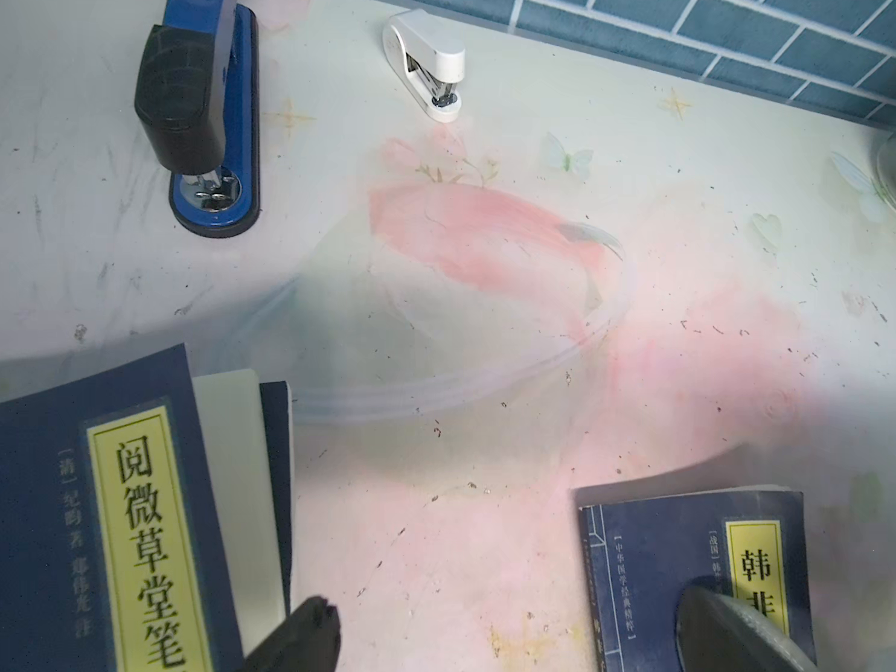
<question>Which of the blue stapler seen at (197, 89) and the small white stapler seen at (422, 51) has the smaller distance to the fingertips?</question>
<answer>the blue stapler</answer>
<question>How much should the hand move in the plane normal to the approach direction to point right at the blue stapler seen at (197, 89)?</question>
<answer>5.4 inches to the left / 4.4 inches up</answer>
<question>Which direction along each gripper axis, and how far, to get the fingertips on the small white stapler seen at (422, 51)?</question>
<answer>2.1 inches to the left / 5.5 inches up / 9.9 inches forward</answer>
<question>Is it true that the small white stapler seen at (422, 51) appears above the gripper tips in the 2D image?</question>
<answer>yes</answer>
